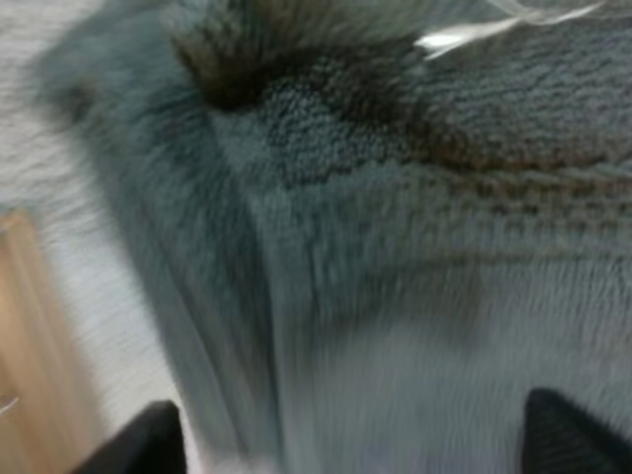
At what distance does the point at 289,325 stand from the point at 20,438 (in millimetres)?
113

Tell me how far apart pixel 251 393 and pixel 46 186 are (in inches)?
3.46

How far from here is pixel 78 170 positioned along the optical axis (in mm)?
157

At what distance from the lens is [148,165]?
0.508ft

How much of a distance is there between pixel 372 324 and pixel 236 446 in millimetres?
74

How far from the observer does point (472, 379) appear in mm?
182

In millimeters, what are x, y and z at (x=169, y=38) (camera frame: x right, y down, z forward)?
(-36, -48, 137)

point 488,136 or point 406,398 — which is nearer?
point 488,136

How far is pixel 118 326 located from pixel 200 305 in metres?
0.028

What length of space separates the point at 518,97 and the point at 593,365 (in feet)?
0.278

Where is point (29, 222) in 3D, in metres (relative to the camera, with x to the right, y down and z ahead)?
(-0.083, -0.007, 0.167)

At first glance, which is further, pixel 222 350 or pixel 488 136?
pixel 222 350

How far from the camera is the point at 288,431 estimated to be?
0.203 m

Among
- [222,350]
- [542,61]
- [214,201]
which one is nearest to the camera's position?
[542,61]

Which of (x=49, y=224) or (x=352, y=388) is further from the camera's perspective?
(x=352, y=388)

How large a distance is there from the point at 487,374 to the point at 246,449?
0.087 meters

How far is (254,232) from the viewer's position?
0.162 meters

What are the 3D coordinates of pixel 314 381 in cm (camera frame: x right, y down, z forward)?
(-0.5, 4.2, 18.9)

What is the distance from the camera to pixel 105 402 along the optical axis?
20.2 centimetres

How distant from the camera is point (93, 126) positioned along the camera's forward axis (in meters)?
0.151

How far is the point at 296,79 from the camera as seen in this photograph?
0.140m

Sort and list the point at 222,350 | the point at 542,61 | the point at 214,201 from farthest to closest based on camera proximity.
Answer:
the point at 222,350 > the point at 214,201 > the point at 542,61

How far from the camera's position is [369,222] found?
6.19 inches
